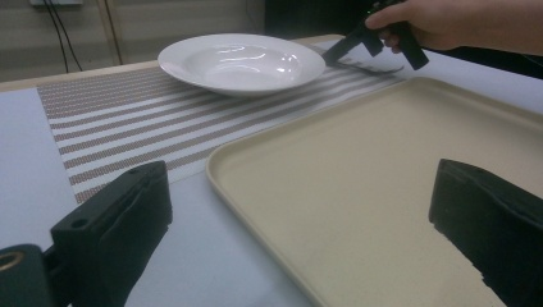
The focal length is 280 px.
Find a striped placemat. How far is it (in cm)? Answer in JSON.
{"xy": [131, 118], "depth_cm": 28.9}
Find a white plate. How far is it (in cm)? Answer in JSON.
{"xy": [247, 65], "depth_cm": 41.9}
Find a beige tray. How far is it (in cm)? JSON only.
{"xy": [323, 181], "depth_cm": 22.9}
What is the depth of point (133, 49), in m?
1.391
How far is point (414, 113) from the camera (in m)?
0.337
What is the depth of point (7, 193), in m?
0.198
